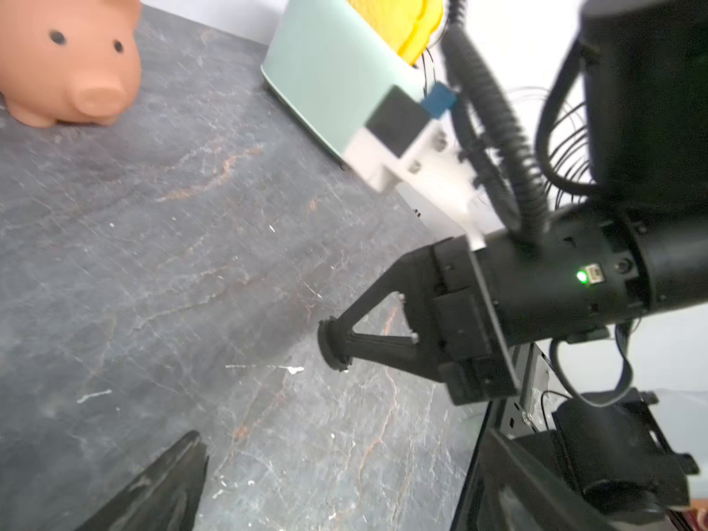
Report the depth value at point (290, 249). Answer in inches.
It's roughly 13.0 in from the lens.
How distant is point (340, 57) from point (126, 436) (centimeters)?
Best guess: 45.8 cm.
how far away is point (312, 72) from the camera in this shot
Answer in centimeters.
I'd estimate 44.1 cm.
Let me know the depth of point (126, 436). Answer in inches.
Somewhere near 6.6 in.
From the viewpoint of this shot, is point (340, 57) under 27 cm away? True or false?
False
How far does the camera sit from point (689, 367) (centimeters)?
Looks like 48.7 cm.
